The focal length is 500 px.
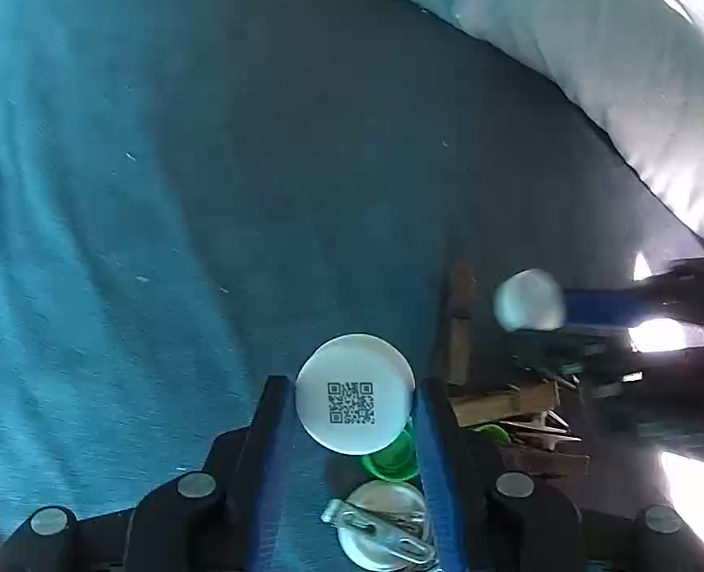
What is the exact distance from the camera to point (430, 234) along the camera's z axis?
24.7 centimetres

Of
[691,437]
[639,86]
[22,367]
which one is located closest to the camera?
[691,437]

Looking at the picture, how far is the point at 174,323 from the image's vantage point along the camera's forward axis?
0.667 ft

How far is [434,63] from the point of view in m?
0.288

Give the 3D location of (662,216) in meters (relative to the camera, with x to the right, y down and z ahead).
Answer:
(0.217, -0.046, 0.296)

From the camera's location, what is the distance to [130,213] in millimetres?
213

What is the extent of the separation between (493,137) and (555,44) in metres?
0.075

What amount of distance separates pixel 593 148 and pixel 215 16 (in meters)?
0.261

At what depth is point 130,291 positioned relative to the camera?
0.202 metres

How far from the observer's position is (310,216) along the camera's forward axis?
0.235 meters

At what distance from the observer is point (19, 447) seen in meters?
0.169

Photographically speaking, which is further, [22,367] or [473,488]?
[22,367]

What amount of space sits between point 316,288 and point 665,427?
0.155m

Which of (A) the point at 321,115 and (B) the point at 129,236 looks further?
(A) the point at 321,115

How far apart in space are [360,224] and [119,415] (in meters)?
0.142

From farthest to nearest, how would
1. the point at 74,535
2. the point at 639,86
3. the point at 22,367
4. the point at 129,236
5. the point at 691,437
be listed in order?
1. the point at 639,86
2. the point at 129,236
3. the point at 22,367
4. the point at 691,437
5. the point at 74,535

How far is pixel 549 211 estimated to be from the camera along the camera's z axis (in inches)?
10.74

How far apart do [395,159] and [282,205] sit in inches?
2.64

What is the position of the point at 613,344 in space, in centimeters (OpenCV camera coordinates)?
(9.1, 2.1, 15.6)

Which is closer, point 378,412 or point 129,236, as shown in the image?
point 378,412

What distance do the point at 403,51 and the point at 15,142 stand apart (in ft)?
0.768

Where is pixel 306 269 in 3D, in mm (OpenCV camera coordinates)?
(-21, -7, 225)

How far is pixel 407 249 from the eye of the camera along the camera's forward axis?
241 mm
